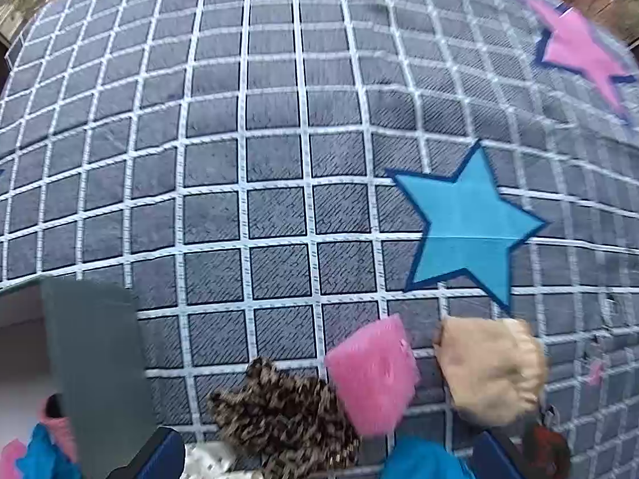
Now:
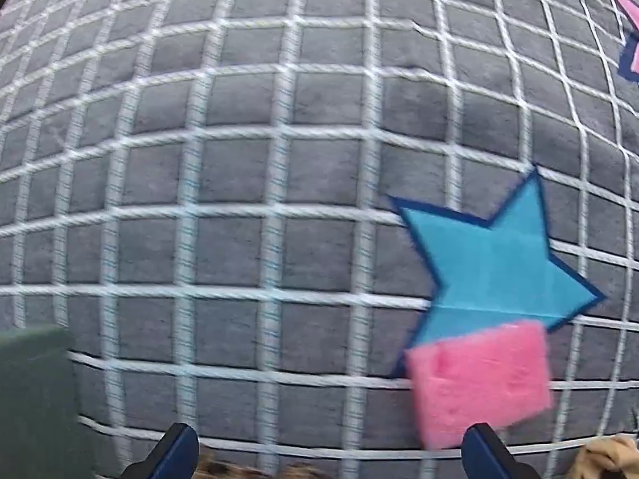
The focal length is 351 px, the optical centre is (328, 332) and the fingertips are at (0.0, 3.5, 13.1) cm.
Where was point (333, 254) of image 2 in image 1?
[352, 207]
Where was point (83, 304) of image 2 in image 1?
[154, 265]
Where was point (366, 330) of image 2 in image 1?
[382, 257]
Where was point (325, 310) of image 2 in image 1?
[352, 245]
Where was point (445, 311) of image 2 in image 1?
[433, 239]
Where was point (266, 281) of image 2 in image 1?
[306, 230]
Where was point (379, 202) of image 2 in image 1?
[378, 172]
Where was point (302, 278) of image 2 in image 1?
[333, 225]
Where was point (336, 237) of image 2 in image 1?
[352, 196]
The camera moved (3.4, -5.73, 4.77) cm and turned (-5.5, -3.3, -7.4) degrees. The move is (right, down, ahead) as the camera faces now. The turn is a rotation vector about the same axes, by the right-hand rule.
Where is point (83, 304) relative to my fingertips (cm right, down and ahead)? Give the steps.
In image 1: (154, 265)
Lens distortion: too large to triangulate
Depth by eye ~ 14.8 cm
Right of the camera ~ -12.6 cm
Down from the camera ~ -1.4 cm
From the fingertips = (right, down, depth) - fingertips = (-12.6, -1.4, 14.8) - (0.0, 3.5, 13.1) = (-12.6, -4.9, 1.7) cm
Is that point where the fingertips would close? no
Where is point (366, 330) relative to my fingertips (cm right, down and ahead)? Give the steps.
In image 1: (382, 257)
Lens distortion: small
With the camera's turn undone = (382, 257) rotated by (5.5, 3.3, 7.4) degrees = (416, 229)
Disparity in y = 229 - 330 = -101 px
Pixels from centre = 229 - 332 = -103 px
Depth = (focal length * move down - pixels from centre * move ahead) / disparity = (351 * (-5.73) - (-103) * 4.77) / (-101) = (-2011.23 - (-491.31)) / (-101) = -1519.92 / (-101) = 15.0 cm
Right of the camera = (x - centre x) * depth / focal length = (366 - 328) * 15.0 / 351 = 1.6 cm
Down from the camera = (y - centre y) * depth / focal length = (330 - 332) * 15.0 / 351 = -0.1 cm
From the fingertips = (right, down, depth) - fingertips = (1.6, -0.1, 15.0) - (0.0, 3.5, 13.1) = (1.6, -3.6, 1.9) cm
Is that point where the fingertips would close? no
